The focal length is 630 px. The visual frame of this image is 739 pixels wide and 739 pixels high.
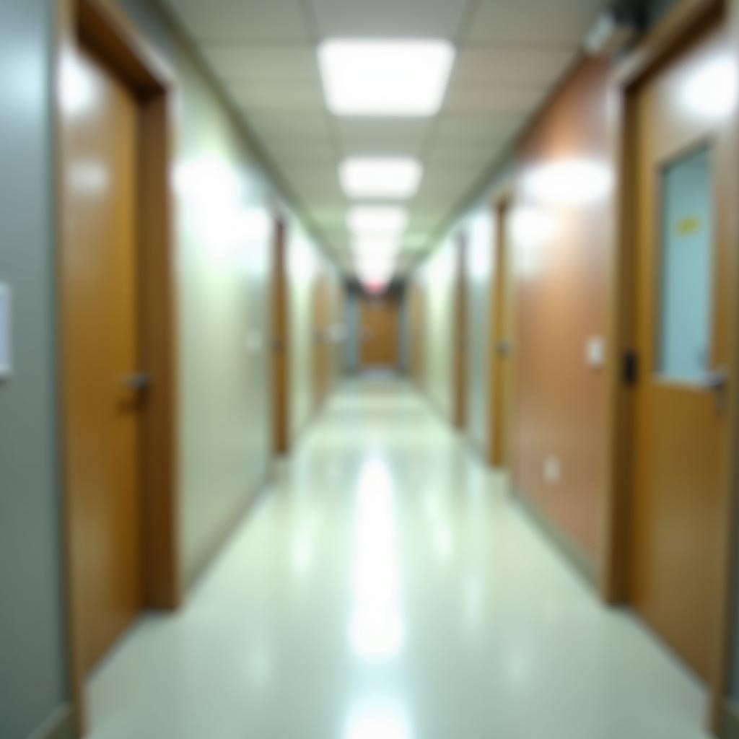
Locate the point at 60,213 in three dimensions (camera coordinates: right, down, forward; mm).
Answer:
(-851, -429, 1727)

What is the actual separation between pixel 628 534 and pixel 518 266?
2301 millimetres

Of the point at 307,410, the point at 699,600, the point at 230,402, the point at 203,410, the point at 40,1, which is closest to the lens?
the point at 40,1

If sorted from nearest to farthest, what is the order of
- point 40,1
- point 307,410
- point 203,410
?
point 40,1, point 203,410, point 307,410

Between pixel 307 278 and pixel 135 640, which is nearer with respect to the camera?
pixel 135 640

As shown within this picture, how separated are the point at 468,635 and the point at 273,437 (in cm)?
355

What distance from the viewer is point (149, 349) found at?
2.65 meters

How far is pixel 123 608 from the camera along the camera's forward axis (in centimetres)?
249

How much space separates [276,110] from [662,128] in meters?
2.37

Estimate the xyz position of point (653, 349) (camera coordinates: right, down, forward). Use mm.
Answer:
(1157, -81, 2551)

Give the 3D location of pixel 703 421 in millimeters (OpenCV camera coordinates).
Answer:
(1136, 178, 2127)

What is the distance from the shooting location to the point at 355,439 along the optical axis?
726 centimetres

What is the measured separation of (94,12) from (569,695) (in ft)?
8.82

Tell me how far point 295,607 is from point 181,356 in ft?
4.01

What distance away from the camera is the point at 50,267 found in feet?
5.62

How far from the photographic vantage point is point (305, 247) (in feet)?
26.0

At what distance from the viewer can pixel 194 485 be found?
303 cm

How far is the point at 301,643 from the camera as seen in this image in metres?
2.43

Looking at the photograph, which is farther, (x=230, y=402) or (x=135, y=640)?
(x=230, y=402)

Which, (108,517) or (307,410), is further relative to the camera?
(307,410)

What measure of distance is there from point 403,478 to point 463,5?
362 cm

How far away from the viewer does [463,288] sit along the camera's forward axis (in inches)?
296

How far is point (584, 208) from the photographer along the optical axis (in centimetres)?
316
